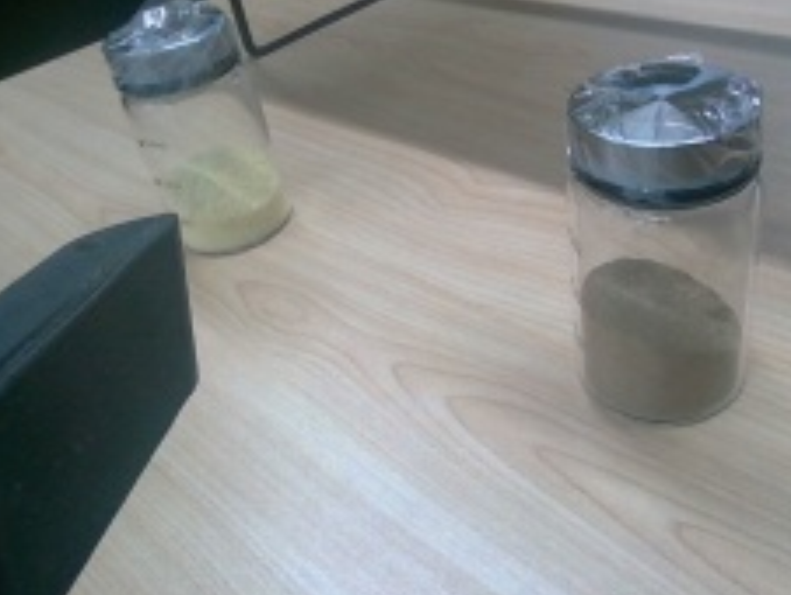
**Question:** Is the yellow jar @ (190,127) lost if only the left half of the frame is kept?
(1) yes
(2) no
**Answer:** 2

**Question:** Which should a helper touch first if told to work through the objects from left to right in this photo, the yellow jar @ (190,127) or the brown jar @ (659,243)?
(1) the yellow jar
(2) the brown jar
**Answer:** 1

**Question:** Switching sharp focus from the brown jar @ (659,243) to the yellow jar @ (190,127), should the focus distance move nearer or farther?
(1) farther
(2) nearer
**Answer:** 1

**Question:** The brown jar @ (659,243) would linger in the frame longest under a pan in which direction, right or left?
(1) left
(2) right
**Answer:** 2

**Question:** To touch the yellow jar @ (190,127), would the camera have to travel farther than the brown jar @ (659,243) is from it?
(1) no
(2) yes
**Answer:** 2

